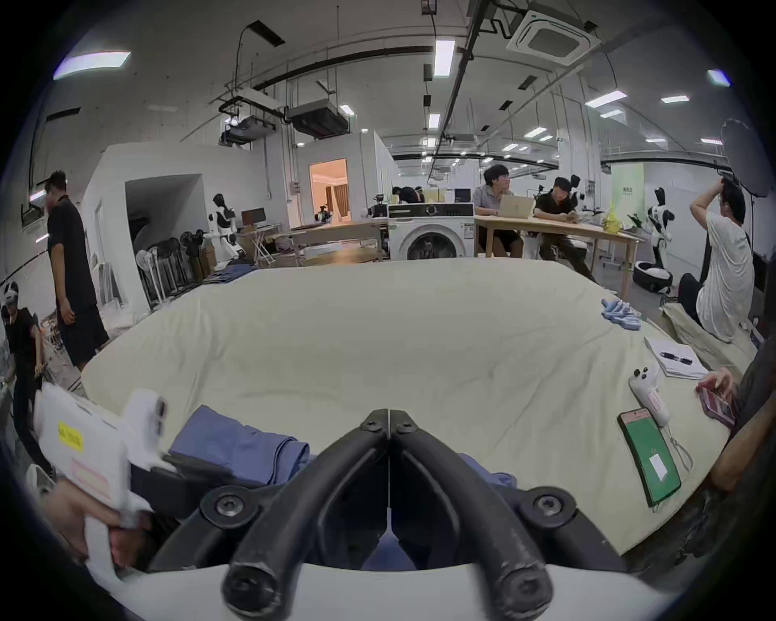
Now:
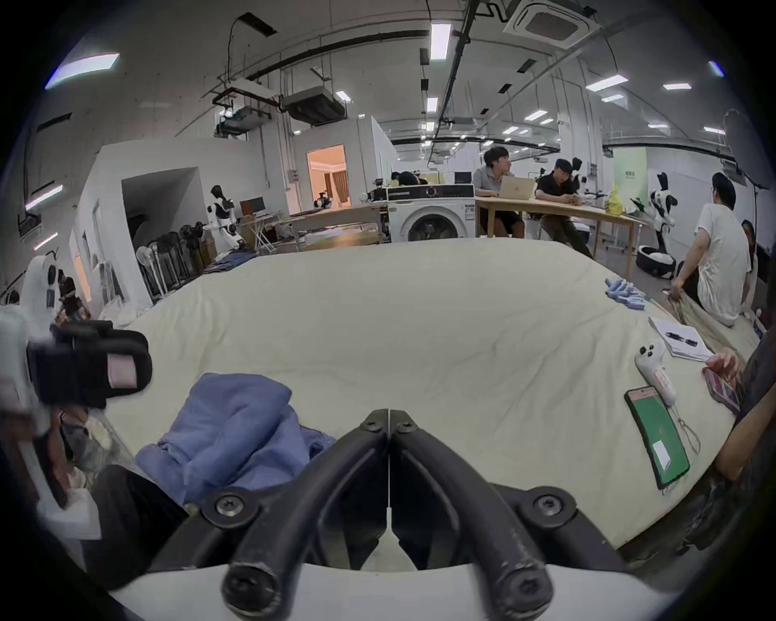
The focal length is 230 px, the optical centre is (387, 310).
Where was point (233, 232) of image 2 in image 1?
[233, 241]
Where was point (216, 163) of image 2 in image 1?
[219, 172]
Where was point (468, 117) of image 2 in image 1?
[469, 134]
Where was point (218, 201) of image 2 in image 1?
[220, 210]
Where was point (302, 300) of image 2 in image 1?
[303, 316]
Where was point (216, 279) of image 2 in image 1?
[216, 290]
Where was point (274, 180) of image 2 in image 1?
[276, 191]
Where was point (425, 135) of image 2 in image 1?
[426, 151]
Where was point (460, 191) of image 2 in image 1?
[460, 210]
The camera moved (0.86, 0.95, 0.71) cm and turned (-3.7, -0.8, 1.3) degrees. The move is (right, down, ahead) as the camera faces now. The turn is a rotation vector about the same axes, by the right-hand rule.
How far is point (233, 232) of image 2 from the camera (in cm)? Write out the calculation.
Same point in image 1: (233, 241)
Lens distortion: too large to triangulate
Depth by eye ≈ 322.6 cm
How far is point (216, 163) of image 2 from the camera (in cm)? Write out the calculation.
Same point in image 1: (219, 172)
Lens distortion: too large to triangulate
Depth by eye ≈ 351.5 cm
